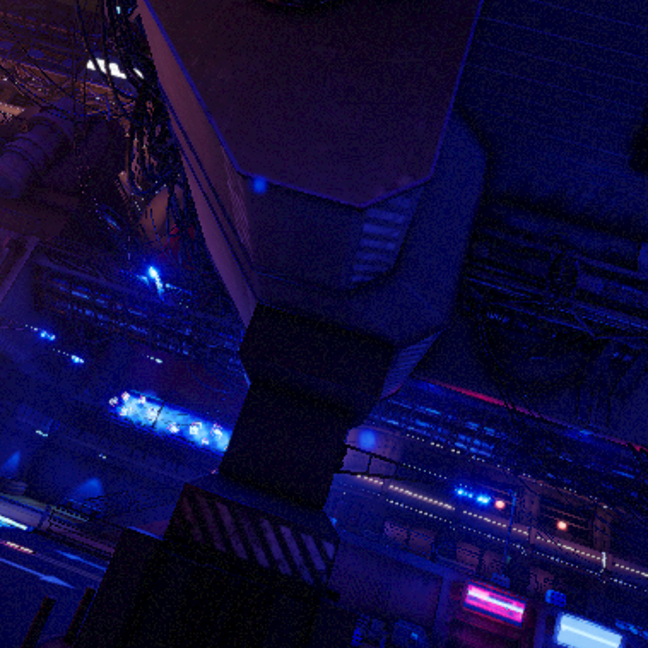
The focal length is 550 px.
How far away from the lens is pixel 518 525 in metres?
38.1

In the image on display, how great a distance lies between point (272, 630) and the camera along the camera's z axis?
8.85 metres

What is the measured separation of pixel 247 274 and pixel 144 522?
83.5 ft

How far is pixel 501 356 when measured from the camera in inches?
560

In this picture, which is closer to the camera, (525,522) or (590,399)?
(590,399)

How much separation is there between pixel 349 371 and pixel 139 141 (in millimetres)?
10798

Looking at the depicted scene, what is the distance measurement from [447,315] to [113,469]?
34.2 m

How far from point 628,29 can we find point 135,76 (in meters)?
12.8

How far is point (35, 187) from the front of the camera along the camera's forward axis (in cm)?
3617

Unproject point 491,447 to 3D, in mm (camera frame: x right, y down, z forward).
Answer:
(8857, 6455, 29867)

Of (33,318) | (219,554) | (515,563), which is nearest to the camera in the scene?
(219,554)

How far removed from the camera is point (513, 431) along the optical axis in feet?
93.7

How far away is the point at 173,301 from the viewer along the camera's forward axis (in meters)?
29.4

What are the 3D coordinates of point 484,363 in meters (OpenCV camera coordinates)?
(4.35, 1.03, 15.16)

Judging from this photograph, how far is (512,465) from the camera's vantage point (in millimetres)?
30074

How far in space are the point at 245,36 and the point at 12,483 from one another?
3498cm

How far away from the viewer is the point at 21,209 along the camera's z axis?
36.0m

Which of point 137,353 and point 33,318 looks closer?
point 33,318

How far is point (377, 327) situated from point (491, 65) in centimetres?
564

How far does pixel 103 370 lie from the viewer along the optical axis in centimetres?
4375

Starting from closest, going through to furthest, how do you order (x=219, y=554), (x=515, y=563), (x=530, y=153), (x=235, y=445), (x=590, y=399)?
(x=219, y=554) → (x=235, y=445) → (x=530, y=153) → (x=590, y=399) → (x=515, y=563)

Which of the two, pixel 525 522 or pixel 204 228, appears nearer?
pixel 204 228

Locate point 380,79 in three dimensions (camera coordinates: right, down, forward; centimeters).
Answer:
(81, -357, 778)
